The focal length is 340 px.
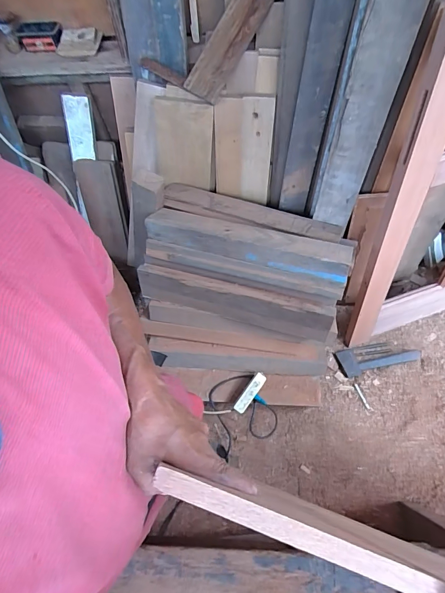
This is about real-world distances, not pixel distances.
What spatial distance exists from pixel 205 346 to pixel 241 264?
374 mm

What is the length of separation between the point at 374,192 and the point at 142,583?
45.99 inches

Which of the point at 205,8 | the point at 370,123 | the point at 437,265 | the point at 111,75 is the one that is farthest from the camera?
the point at 437,265

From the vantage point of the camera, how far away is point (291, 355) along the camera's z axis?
1.26 meters

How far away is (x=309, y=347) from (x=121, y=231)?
3.289ft

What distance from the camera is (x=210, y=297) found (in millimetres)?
1142

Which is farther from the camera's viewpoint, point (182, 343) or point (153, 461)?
point (182, 343)

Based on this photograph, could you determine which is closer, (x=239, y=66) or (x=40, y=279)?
(x=40, y=279)

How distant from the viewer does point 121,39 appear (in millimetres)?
1063

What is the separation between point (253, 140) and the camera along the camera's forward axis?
1.15 m

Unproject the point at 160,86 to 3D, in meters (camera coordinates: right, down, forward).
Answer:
(-0.197, -0.662, 1.079)

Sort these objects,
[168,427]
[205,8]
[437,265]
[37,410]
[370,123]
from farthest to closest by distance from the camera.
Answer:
[437,265], [205,8], [370,123], [168,427], [37,410]

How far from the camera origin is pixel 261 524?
32.8cm

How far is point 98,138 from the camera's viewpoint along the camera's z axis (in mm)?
1424

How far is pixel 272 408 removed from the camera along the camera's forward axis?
1329 millimetres

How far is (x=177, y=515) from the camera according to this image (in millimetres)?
1189

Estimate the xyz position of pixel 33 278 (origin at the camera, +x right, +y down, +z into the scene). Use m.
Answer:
(-0.133, -0.013, 0.242)

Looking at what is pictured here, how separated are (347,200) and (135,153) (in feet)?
2.56

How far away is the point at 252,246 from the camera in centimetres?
103.7

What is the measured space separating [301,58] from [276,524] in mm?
1170

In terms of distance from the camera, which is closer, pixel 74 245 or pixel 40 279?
pixel 40 279

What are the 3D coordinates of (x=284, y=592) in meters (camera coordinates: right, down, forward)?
(0.110, 0.525, 0.607)

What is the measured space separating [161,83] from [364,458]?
1478mm
